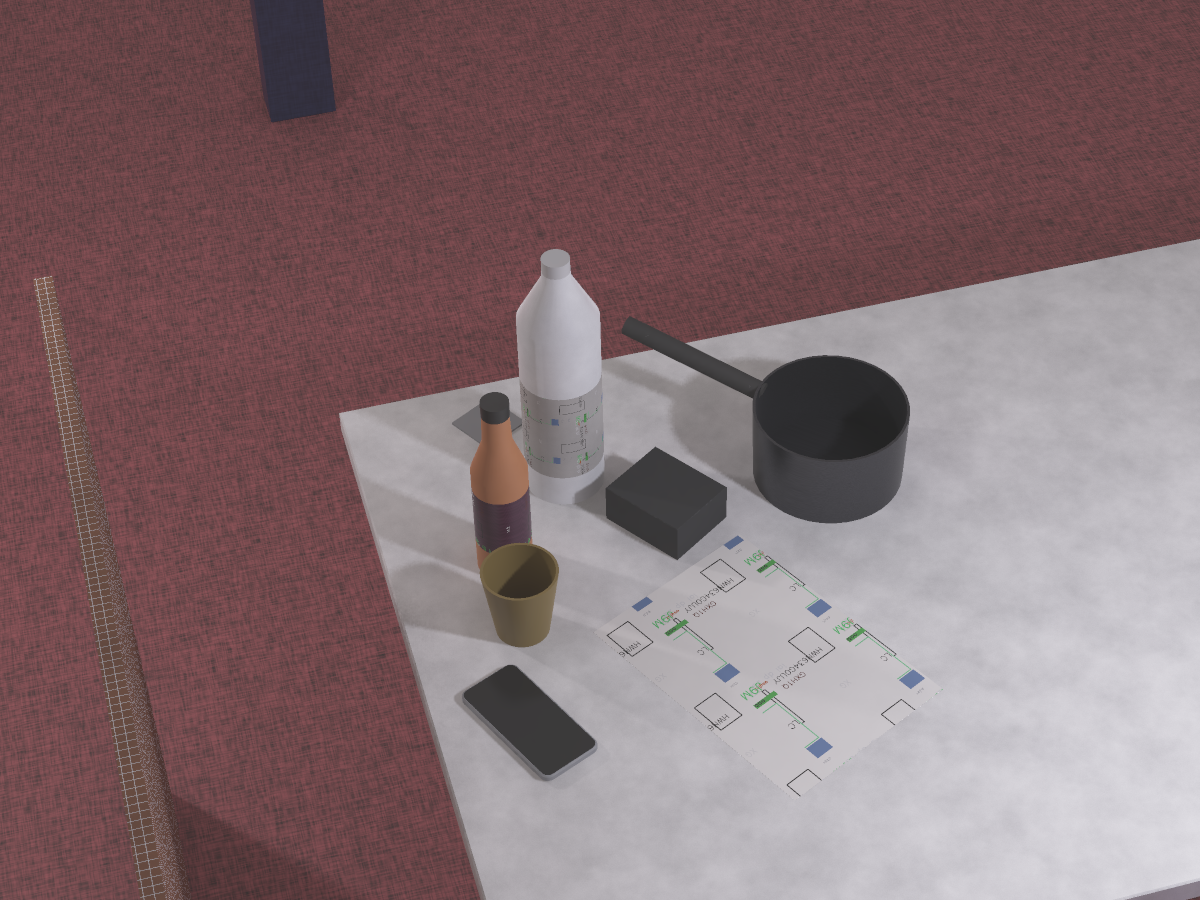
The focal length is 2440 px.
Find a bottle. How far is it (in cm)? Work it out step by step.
Location: (499, 481)
Edge pixels: (471, 481), (528, 477)
Apparent size = sqrt((528 - 471)^2 + (481 - 477)^2) = 57 px
Actual size: about 5.8 cm
Depth = focal length * actual size / apparent size = 2440 * 5.8 / 57 = 248.3 cm
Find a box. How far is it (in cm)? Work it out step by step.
Location: (666, 503)
Edge pixels: (621, 475), (711, 529)
Apparent size = sqrt((711 - 621)^2 + (529 - 475)^2) = 105 px
Actual size: about 11.3 cm
Depth = focal length * actual size / apparent size = 2440 * 11.3 / 105 = 262.6 cm
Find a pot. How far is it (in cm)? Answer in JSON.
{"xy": [813, 426], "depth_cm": 274.2}
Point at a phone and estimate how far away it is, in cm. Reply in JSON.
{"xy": [529, 722], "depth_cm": 243.4}
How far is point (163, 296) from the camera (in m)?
3.88
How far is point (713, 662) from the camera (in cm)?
249.6
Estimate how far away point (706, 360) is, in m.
2.67
